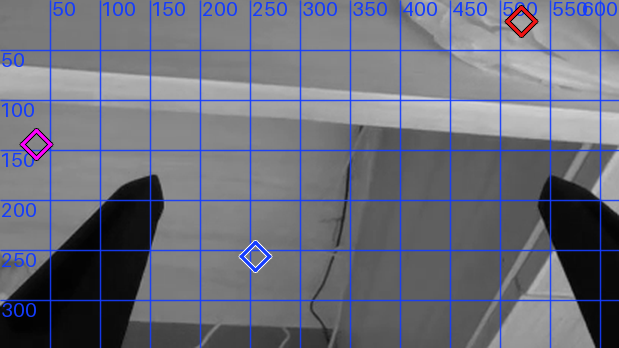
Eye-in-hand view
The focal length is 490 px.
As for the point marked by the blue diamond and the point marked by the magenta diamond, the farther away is the point marked by the blue diamond.
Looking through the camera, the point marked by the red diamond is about 260 millimetres away.
